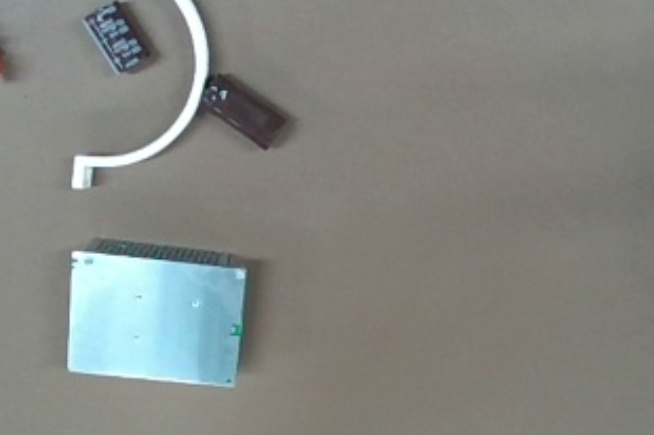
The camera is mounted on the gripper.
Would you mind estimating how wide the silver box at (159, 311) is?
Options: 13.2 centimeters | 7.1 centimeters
13.2 centimeters
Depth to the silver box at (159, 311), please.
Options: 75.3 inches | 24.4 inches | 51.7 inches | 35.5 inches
24.4 inches
